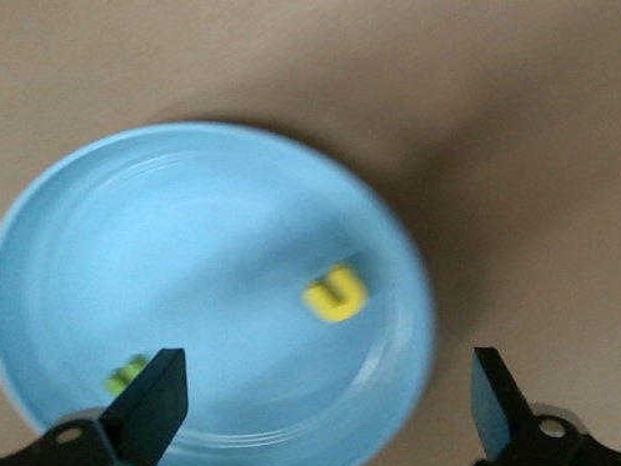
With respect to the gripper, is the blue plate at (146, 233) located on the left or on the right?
Left, as far as I can tell.
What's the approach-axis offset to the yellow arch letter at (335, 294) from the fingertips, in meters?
The yellow arch letter at (335, 294) is 0.064 meters ahead.
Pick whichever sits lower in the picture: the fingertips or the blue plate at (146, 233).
The fingertips are lower in the picture.
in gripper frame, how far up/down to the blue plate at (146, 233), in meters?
The up/down offset of the blue plate at (146, 233) from the tool axis, in the gripper frame, is 0.030 meters up.
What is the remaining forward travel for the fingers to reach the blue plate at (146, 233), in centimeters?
That'd be 6.4 centimeters.
